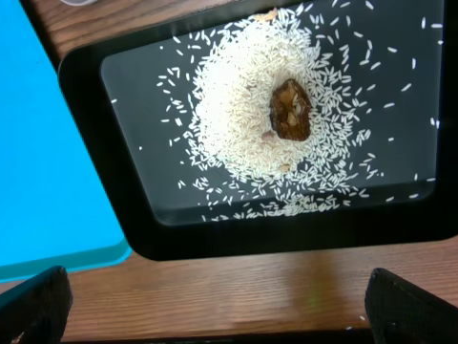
To line up with the black tray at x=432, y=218, the gripper must shift right.
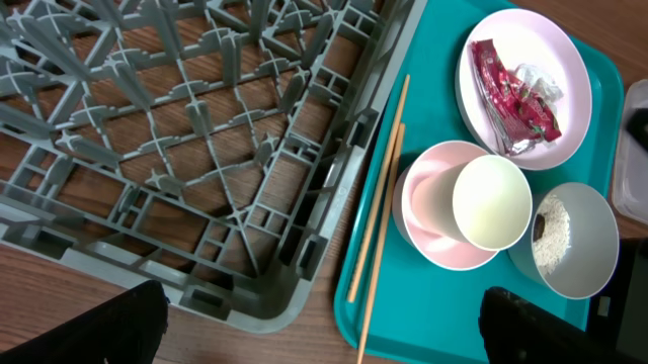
To line up with the teal tray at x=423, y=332, the gripper must shift right.
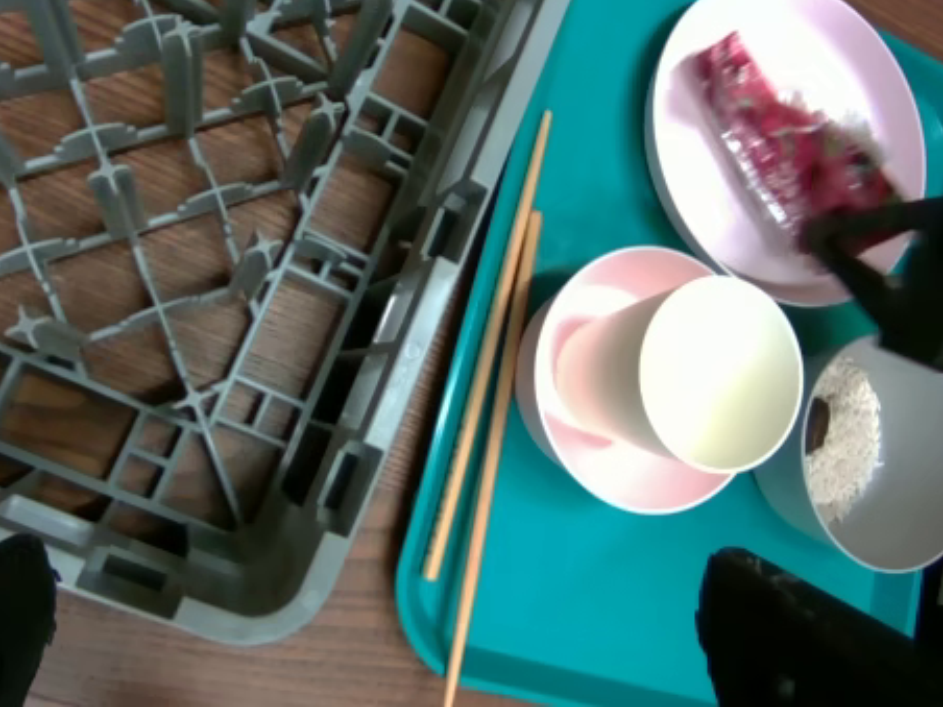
To line up with the small cup at x=681, y=370, the gripper must shift right.
